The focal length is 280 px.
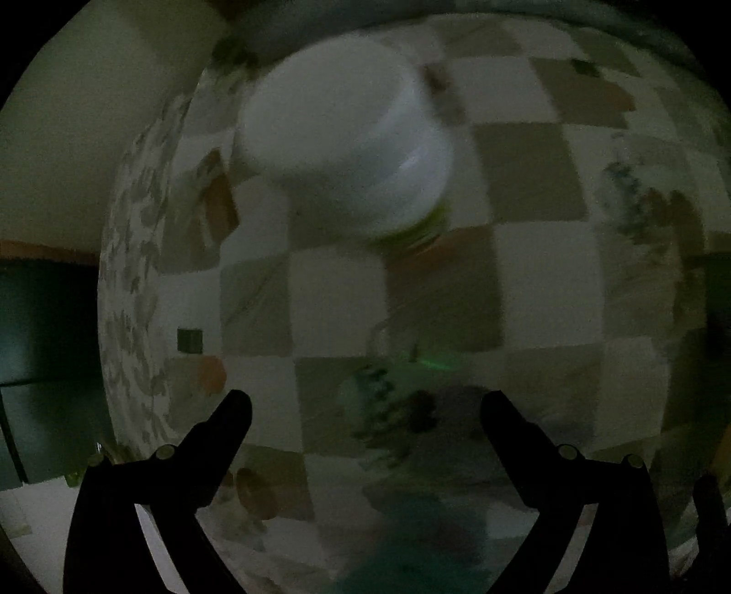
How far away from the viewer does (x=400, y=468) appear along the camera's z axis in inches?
5.34

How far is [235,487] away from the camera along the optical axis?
18.1cm

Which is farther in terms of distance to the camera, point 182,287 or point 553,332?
point 182,287

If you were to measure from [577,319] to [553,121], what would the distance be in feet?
0.360

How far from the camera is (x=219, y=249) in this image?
177 mm

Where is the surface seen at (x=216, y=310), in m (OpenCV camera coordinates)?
(-0.104, -0.002, 0.178)

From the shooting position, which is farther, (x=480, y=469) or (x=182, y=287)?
(x=182, y=287)

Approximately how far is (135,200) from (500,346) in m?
0.408

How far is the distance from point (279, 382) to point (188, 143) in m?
0.248

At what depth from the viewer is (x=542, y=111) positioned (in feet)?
0.337

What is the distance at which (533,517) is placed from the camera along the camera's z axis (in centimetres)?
10.8

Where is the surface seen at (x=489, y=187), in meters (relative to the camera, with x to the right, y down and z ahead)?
(0.062, -0.062, 0.119)

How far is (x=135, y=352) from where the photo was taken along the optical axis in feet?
0.775

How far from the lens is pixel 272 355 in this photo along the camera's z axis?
16.2 cm

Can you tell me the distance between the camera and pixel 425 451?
131 millimetres

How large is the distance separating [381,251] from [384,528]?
0.167 meters

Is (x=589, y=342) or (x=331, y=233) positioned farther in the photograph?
(x=331, y=233)

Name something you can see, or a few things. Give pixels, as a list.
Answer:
- white plastic bottle (343, 155)
